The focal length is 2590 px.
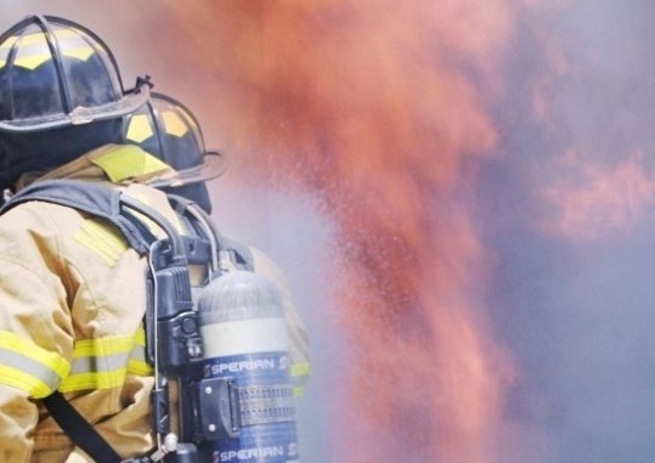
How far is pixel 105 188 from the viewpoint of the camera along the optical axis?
6158 mm

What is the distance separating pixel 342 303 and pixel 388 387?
69 cm

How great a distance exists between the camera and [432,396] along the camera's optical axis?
18.7 metres

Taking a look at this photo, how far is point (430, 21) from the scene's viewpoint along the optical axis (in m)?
18.5

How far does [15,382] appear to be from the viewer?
18.1 ft

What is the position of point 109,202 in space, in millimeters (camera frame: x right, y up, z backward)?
(-511, 69, -6091)

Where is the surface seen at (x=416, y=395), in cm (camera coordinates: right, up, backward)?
(64, -119, -1878)

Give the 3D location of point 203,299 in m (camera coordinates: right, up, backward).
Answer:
(-0.29, -0.16, -6.06)

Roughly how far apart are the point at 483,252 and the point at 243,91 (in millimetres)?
2127

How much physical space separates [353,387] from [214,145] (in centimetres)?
234

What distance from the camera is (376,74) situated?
60.9 feet

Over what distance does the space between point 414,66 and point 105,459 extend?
1285 centimetres

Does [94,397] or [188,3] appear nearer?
[94,397]

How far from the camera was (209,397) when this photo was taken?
19.4ft

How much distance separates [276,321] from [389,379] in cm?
1265

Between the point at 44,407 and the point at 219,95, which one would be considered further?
the point at 219,95

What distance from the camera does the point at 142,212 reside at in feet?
20.4

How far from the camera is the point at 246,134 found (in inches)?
709

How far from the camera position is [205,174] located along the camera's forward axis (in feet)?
32.2

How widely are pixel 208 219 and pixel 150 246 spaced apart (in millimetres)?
722

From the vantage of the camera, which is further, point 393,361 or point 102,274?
point 393,361
